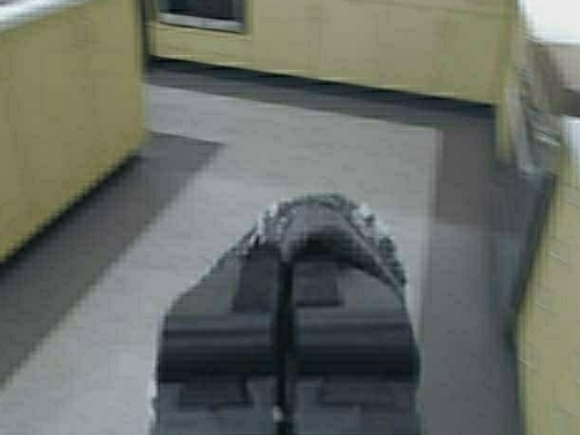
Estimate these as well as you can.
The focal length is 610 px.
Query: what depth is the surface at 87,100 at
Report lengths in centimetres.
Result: Approximately 234.5 centimetres
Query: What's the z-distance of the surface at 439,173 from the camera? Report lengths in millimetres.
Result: Approximately 2844 millimetres
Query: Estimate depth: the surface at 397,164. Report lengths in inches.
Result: Approximately 114.9 inches
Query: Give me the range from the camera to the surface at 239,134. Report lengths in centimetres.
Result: Approximately 315.7 centimetres
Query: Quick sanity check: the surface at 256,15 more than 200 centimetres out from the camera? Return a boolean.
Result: True
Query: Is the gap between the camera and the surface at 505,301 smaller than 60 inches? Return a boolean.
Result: False
